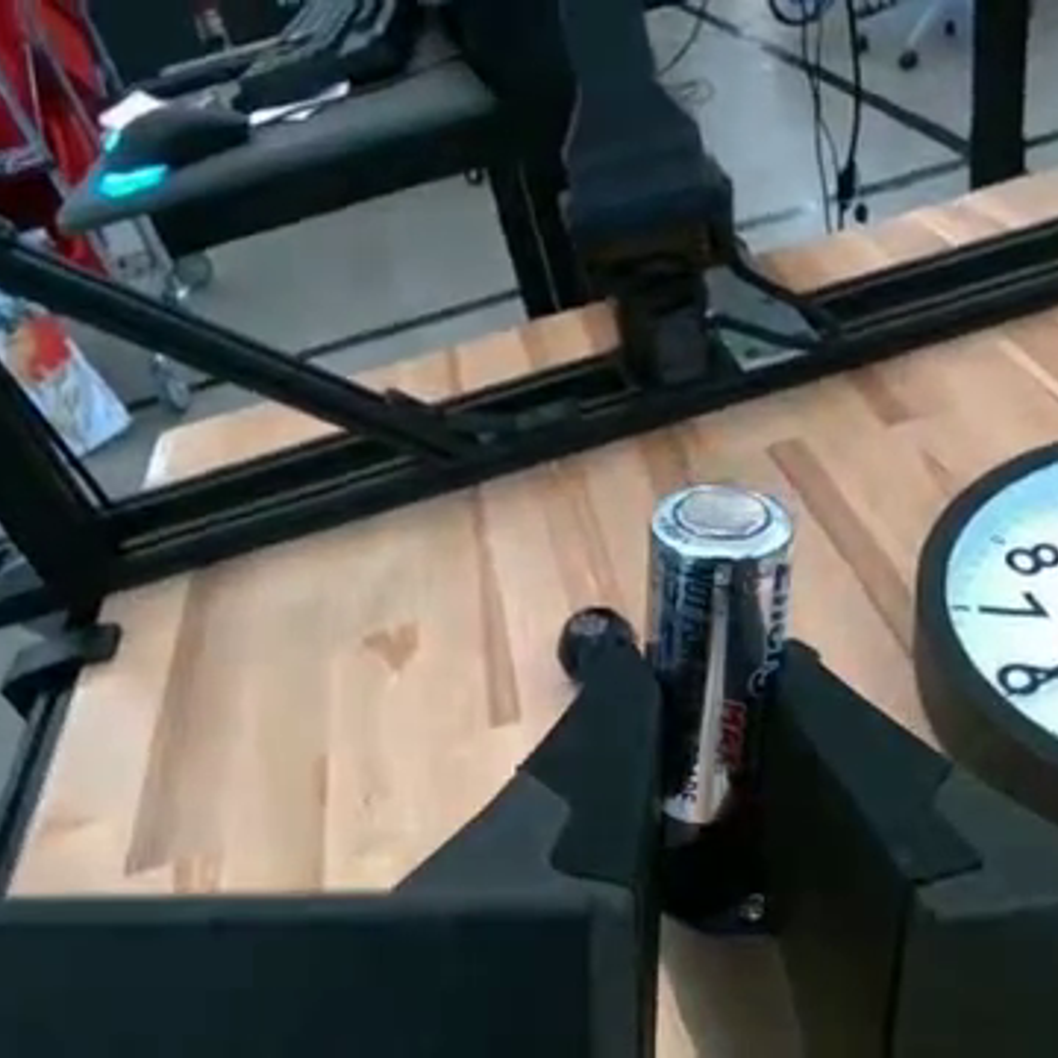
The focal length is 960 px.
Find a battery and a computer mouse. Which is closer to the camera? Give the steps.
Battery: pixel (718, 527), depth ≈ 9.5 cm
Computer mouse: pixel (180, 133), depth ≈ 78.6 cm
Depths: 9.5 < 78.6
Closer: battery
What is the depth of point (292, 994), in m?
0.04
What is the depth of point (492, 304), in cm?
278.6
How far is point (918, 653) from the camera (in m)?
0.38
